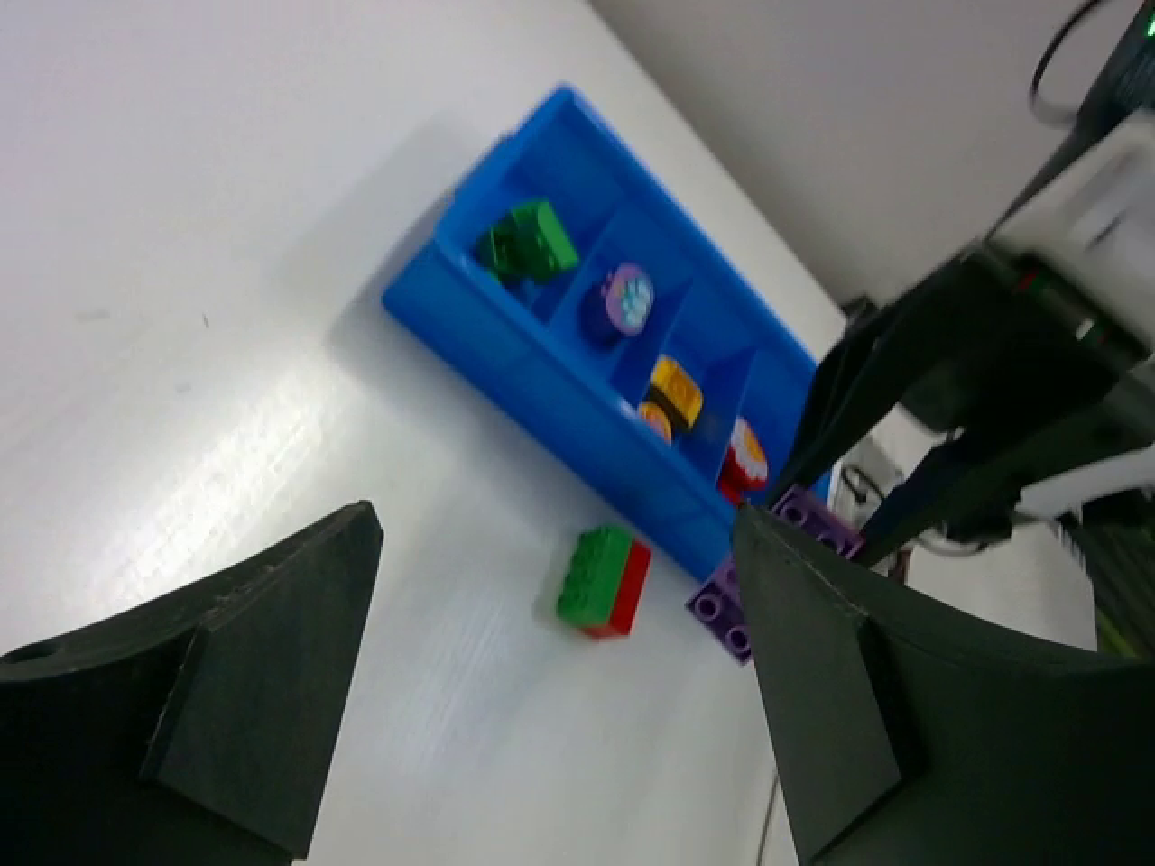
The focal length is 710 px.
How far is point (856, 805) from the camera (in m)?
0.085
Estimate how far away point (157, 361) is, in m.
0.352
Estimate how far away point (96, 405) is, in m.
0.329
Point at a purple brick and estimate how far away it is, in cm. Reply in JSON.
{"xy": [800, 506], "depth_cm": 26.6}
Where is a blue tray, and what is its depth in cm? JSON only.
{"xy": [515, 341], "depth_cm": 42.3}
